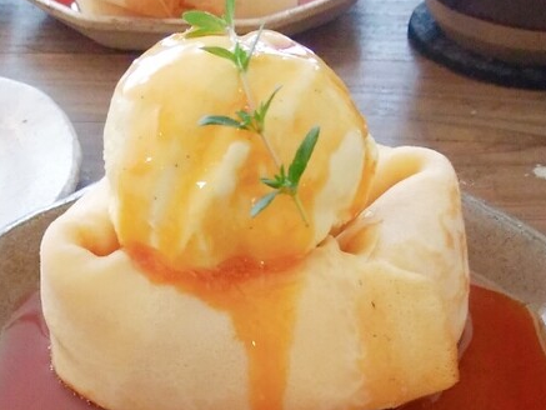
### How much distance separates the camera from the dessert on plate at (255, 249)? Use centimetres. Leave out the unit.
29.0

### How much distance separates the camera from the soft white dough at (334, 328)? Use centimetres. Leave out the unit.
29.5

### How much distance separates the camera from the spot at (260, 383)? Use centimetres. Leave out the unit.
29.7

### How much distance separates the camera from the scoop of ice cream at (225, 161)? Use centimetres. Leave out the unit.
27.8

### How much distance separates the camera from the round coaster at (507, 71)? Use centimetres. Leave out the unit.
50.1

